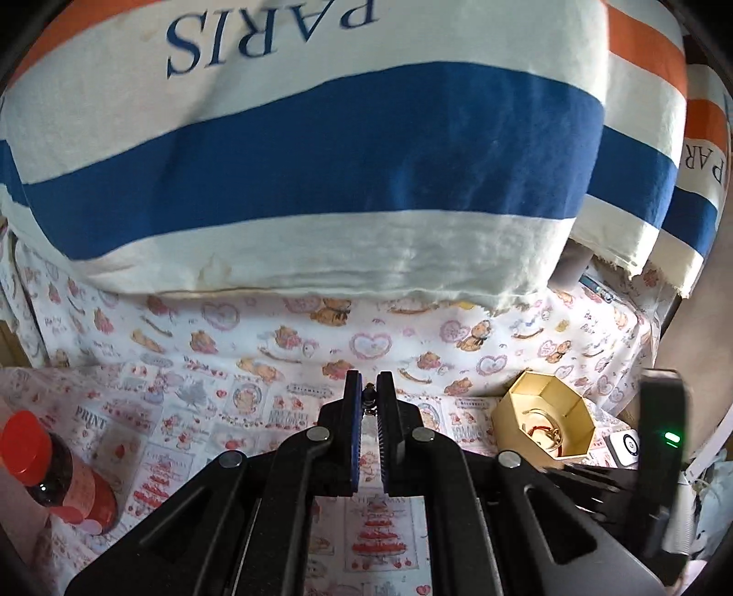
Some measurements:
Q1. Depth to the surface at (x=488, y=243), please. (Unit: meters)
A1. ~0.109 m

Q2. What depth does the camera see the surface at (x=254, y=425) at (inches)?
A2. ~8.5 in

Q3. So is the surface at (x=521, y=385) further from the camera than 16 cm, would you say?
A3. Yes

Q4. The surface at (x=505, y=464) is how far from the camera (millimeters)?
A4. ~61 mm

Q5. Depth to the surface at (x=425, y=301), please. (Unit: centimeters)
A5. ~13.1 cm

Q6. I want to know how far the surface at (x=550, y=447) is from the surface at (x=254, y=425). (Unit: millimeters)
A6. ~307 mm

